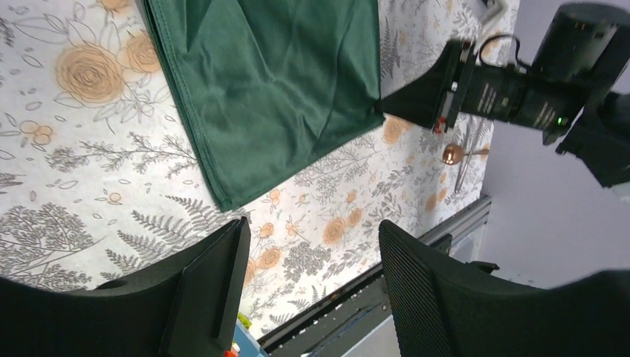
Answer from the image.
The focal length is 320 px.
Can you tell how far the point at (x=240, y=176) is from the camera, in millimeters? Estimated at 325 millimeters.
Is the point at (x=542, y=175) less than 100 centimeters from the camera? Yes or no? Yes.
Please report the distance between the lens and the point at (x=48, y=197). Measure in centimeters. Around 22.6 centimeters.
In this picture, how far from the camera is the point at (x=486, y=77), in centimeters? Around 33.1 centimeters.
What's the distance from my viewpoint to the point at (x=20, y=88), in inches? I'd say 7.9 inches.
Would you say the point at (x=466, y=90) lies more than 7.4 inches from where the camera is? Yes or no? Yes.
